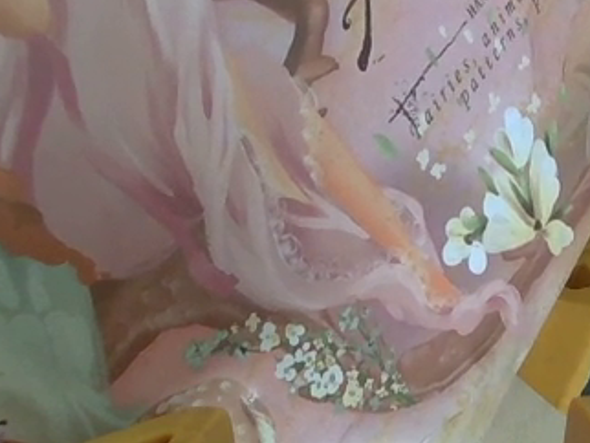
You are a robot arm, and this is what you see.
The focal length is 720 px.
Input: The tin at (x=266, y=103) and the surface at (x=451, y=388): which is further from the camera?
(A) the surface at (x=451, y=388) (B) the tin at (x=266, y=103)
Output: A
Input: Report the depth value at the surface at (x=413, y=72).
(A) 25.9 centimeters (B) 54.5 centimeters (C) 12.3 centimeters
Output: C
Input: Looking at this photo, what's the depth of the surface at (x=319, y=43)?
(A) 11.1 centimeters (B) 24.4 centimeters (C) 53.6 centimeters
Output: A
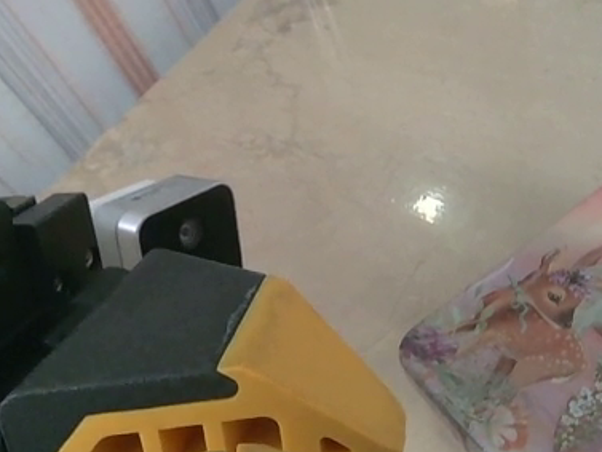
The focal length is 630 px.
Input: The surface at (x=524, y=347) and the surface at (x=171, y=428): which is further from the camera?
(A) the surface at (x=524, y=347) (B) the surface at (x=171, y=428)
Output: A
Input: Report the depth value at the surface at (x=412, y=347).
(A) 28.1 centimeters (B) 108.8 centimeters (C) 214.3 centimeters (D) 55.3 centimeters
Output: A
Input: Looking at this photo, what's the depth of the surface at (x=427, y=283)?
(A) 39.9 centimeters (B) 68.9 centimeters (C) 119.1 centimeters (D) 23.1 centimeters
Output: A
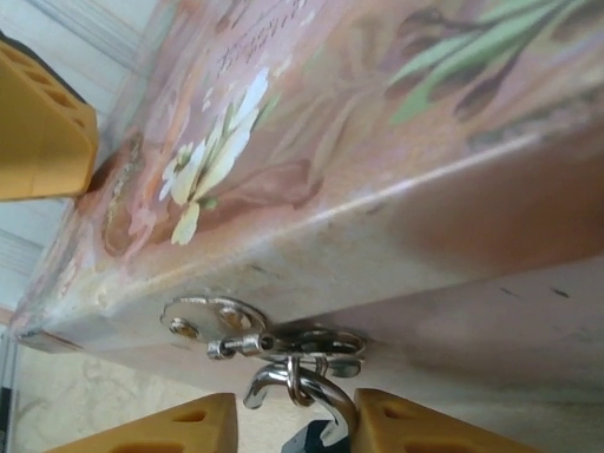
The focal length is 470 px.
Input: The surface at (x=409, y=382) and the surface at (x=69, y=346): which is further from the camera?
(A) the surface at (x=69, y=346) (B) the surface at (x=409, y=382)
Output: A
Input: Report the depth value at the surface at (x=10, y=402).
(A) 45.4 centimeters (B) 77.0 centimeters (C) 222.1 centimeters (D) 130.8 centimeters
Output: A
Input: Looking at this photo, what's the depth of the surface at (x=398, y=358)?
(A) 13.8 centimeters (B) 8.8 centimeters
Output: B
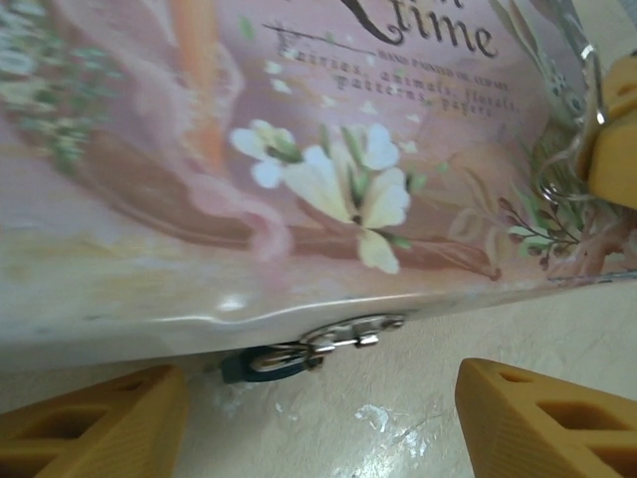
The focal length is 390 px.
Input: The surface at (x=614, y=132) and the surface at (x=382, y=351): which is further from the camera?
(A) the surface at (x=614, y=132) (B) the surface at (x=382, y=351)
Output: B
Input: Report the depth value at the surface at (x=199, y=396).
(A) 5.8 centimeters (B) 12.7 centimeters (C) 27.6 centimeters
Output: B
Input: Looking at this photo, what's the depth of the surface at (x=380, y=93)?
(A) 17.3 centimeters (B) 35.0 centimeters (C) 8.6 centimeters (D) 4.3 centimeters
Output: C
